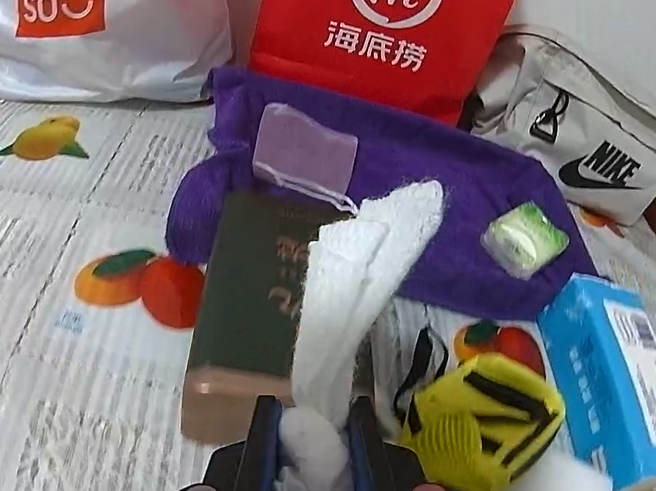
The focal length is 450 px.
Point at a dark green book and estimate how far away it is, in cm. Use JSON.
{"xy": [246, 300], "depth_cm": 19.4}
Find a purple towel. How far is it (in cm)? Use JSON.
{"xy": [422, 153], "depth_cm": 43.5}
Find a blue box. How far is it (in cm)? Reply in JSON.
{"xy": [621, 373], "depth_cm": 24.2}
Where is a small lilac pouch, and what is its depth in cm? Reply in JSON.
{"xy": [306, 144], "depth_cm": 37.3}
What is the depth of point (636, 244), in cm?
50.0
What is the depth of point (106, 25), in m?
0.275
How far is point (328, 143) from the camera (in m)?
0.383
